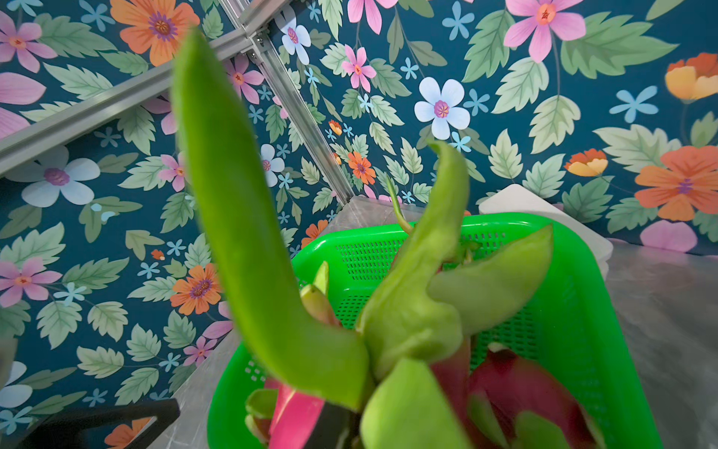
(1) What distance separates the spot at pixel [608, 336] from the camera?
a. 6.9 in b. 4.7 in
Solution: a.
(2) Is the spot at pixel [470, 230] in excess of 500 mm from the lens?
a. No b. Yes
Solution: a.
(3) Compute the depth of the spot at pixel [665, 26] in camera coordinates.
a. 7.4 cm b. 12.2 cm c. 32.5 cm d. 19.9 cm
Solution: d.
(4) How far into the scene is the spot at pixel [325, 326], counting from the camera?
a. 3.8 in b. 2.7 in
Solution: b.
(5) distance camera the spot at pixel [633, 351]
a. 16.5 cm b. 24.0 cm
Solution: b.
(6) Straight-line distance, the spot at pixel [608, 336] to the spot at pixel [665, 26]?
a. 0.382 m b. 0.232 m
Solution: b.
